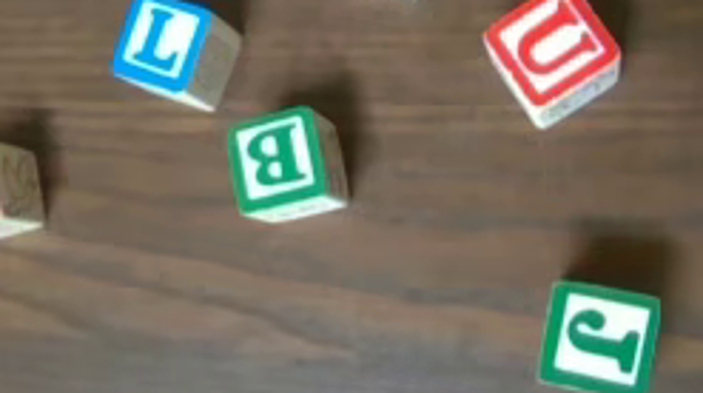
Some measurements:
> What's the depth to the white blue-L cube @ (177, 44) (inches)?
12.3 in
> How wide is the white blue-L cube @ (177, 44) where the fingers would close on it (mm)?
40 mm
